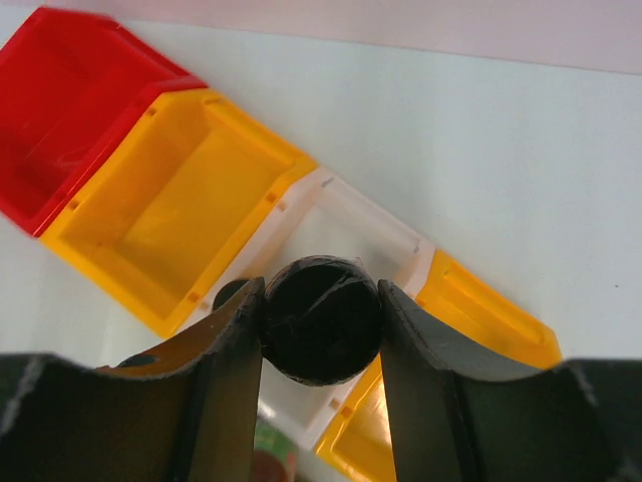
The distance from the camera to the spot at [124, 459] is 0.051 metres.
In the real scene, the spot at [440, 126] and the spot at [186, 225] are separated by 0.258 metres, point to point.
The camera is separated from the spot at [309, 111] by 0.377 metres.
